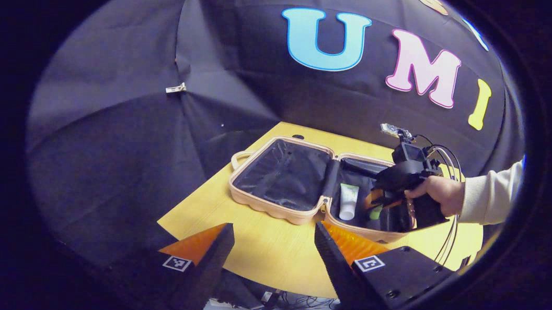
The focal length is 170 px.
Q: At what distance from the camera does the point at (400, 94) appear?
A: It's about 48.9 cm away.
Q: At what distance from the camera does the point at (285, 28) appear?
A: It's about 46.9 cm away.
Q: At what distance from the camera does the point at (167, 189) appear?
A: It's about 63.3 cm away.
Q: At what distance from the camera does the point at (170, 230) appear?
A: It's about 31.1 cm away.
Q: At what distance from the camera does the point at (260, 191) appear?
A: It's about 39.2 cm away.
Q: At what distance from the camera does the point at (193, 98) appear?
A: It's about 64.5 cm away.
Q: distance from camera to the point at (239, 232)?
A: Estimated at 34.2 cm.
